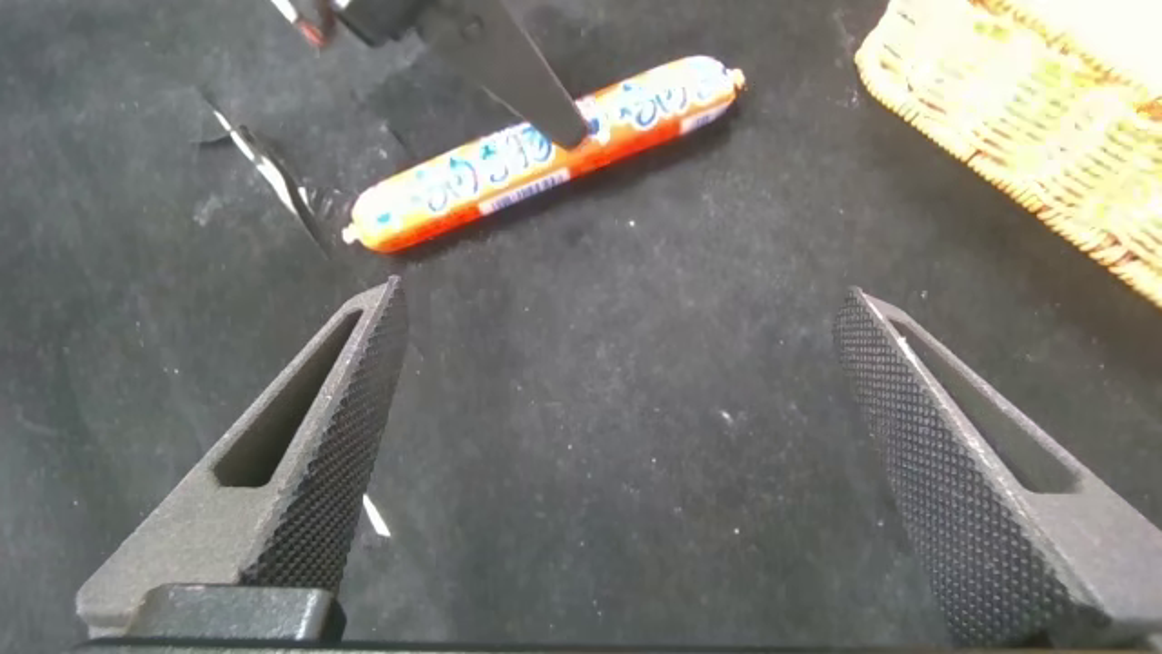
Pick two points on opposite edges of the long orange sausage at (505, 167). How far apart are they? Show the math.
True span ≈ 19.0 cm
Edges: (344, 234), (740, 71)
Span in the image = √((740 − 344)² + (234 − 71)²) = 428 px
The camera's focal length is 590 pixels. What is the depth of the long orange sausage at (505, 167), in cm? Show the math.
Depth = focal length × true span ÷ span in the image = 590 × 19.0 ÷ 428 = 26.2 cm
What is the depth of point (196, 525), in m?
0.072
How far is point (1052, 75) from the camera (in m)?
0.190
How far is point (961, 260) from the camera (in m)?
0.225
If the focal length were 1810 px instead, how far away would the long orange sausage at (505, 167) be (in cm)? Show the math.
Depth = focal length × true span ÷ span in the image = 1810 × 19.0 ÷ 428 = 80.4 cm
